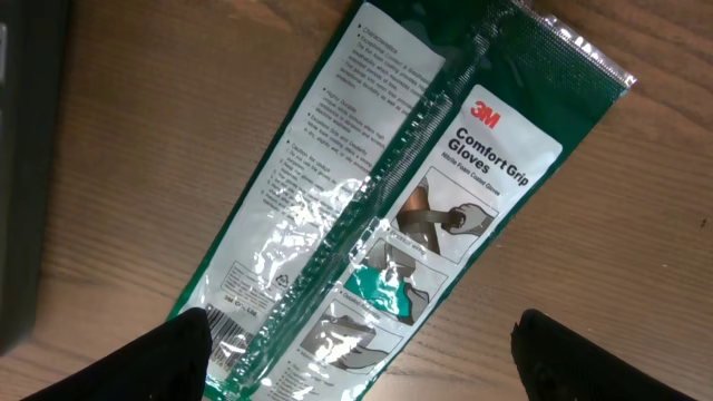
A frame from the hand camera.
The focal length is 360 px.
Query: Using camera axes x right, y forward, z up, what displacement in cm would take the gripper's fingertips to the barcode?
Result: (-7.9, 12.9, -5.1)
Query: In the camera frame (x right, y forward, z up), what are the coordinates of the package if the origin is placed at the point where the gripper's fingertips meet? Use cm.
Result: (5.1, 8.4, 8.9)
